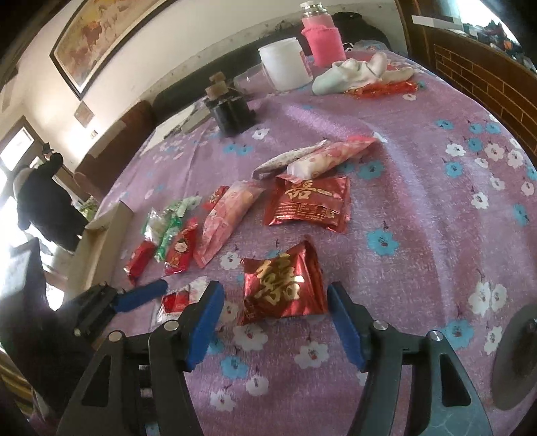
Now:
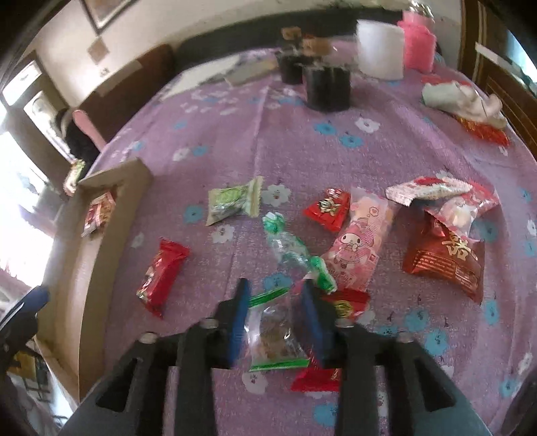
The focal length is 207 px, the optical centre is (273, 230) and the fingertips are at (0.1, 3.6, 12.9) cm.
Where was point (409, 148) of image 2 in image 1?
[289, 137]
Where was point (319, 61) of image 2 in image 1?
[221, 100]
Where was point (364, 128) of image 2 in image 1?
[257, 137]
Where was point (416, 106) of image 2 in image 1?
[305, 100]
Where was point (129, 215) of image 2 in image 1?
[118, 241]
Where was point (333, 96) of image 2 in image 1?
[239, 122]
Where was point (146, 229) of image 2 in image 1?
[129, 246]
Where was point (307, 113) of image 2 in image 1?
[221, 141]
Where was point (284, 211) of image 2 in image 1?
[196, 210]
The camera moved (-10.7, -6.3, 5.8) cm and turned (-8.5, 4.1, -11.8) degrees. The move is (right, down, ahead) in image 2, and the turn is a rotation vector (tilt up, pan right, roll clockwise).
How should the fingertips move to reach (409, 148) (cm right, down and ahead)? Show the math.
Same point in image 1: (289, 137)
Lens distortion: too large to triangulate
Depth ~ 16.5 cm
Right of the camera ~ 13.8 cm
Down from the camera ~ -8.4 cm
Offset = (right, down, depth) - fingertips = (13.8, -8.4, 16.5) - (0.1, 3.6, 12.9) = (13.7, -12.0, 3.6) cm
Between the fingers? no
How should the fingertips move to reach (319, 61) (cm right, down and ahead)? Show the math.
Same point in image 1: (221, 100)
Lens distortion: too large to triangulate
Depth ~ 17.5 cm
Right of the camera ~ 5.2 cm
Down from the camera ~ -19.4 cm
Offset = (right, down, depth) - fingertips = (5.2, -19.4, 17.5) - (0.1, 3.6, 12.9) = (5.1, -23.0, 4.6) cm
Between the fingers? no
